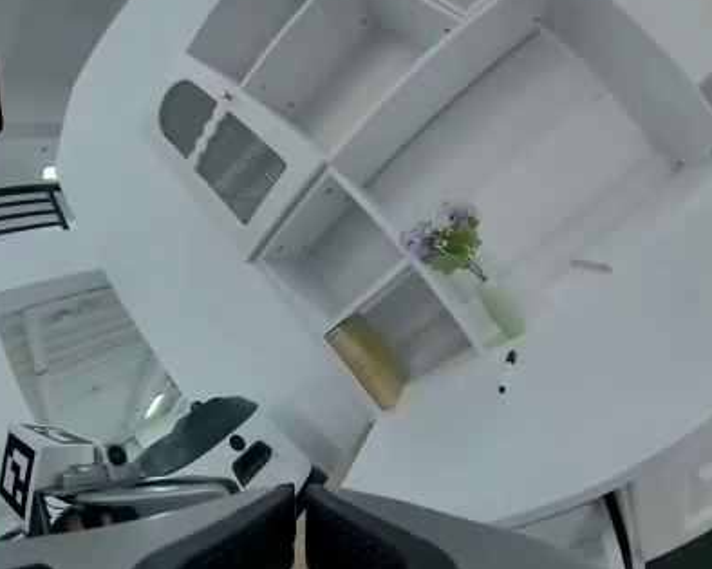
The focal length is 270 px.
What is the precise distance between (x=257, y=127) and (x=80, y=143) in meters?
2.002

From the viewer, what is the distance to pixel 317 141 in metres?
0.826

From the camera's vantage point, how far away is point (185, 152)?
0.689 metres

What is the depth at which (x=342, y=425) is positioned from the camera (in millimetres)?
988

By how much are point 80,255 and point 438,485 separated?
7.549ft

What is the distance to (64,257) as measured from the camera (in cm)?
122.5

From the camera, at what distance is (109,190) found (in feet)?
4.170

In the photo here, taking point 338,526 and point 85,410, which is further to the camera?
point 85,410

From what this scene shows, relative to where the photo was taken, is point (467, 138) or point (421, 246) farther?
point (467, 138)

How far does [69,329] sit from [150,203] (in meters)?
1.754

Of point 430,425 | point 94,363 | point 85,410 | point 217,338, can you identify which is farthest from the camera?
point 85,410

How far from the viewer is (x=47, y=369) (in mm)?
1539

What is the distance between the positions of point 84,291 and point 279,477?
1923 millimetres

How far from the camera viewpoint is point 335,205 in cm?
74.1

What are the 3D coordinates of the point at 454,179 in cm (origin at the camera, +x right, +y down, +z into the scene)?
(26.6, -28.3, 74.2)

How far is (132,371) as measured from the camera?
3.007 m

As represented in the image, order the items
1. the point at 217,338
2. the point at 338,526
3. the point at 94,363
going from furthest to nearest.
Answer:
the point at 94,363 > the point at 217,338 > the point at 338,526

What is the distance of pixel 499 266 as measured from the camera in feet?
2.385

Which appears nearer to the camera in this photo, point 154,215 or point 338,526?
point 338,526

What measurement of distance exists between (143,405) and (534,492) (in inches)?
225.44

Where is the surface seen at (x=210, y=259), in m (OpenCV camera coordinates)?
(-0.618, -0.131, 1.085)

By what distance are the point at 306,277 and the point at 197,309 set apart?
71.4cm

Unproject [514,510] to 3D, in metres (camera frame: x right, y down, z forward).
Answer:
(0.157, 0.191, 0.186)
